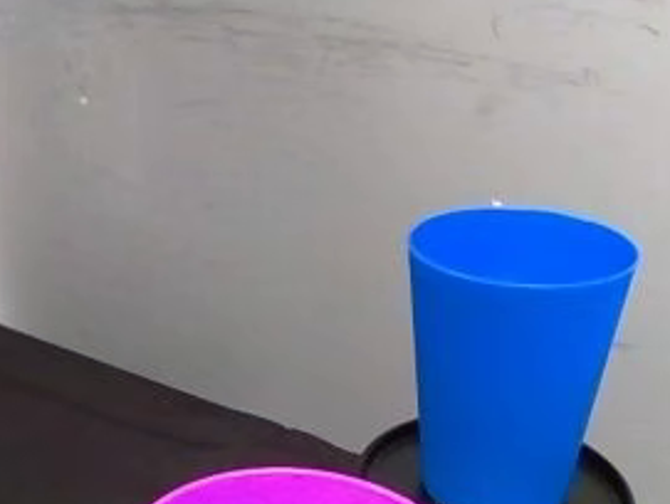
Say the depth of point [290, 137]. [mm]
803 mm.
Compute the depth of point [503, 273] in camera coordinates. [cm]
31.7 cm.
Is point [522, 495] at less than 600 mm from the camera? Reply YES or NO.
YES.
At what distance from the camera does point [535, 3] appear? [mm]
679 mm.
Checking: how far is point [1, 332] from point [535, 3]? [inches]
16.3 in.
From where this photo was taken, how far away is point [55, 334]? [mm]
1035 mm.
